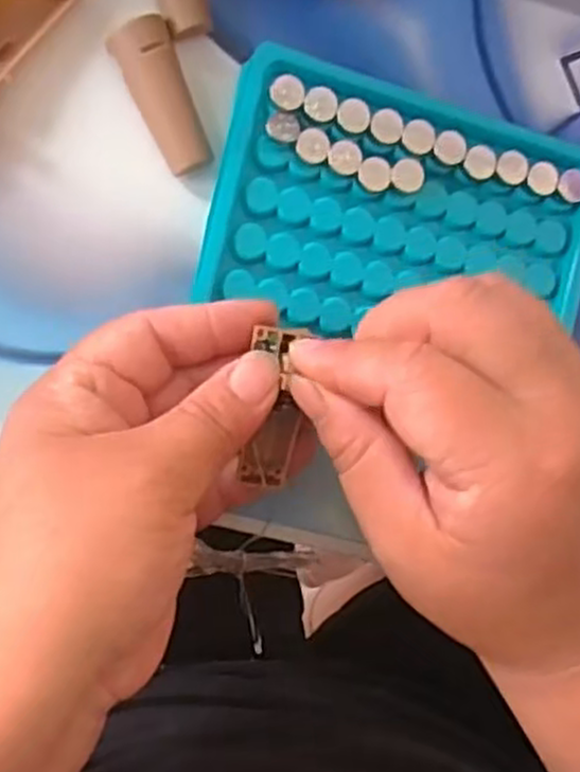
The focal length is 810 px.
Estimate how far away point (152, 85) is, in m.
0.27
